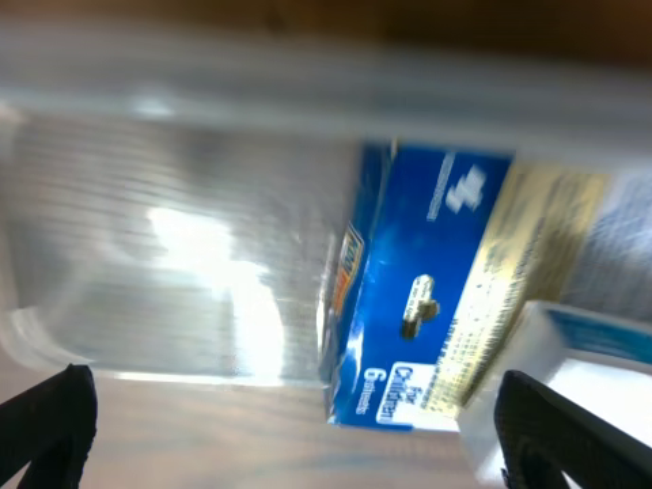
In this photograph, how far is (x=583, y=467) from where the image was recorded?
0.233ft

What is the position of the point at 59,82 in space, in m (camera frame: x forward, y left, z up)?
(0.123, 0.078, 0.048)

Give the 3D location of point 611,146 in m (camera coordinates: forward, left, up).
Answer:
(0.137, -0.085, 0.029)

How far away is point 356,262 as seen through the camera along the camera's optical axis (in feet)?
0.45

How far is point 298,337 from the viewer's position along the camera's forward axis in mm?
169

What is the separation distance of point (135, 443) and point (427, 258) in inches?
5.89

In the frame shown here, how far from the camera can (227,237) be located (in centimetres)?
14.9

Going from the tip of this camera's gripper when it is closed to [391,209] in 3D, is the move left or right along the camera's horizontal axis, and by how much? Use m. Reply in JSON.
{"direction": "right", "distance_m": 0.025}

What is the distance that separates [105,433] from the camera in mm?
181

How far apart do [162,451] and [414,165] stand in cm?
16.3

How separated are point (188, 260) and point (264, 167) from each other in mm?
43

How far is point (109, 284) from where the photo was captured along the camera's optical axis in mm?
152

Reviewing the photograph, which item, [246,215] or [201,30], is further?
[246,215]

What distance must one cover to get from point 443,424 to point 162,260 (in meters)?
0.11

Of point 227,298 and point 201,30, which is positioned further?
point 227,298

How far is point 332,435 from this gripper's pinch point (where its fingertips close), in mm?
110

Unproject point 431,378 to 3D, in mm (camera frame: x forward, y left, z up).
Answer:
(147, -34, -44)

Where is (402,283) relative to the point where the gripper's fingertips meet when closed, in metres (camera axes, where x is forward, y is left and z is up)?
(0.037, -0.029, 0.023)

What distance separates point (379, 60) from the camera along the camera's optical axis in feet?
0.43

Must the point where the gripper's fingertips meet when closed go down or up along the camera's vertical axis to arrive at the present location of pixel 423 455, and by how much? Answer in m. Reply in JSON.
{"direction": "down", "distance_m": 0.062}

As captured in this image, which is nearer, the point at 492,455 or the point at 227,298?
the point at 492,455

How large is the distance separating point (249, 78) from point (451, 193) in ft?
0.22

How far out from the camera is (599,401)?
0.12 meters

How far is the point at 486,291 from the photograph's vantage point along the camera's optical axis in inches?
5.34

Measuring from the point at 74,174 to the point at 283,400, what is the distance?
0.383 feet
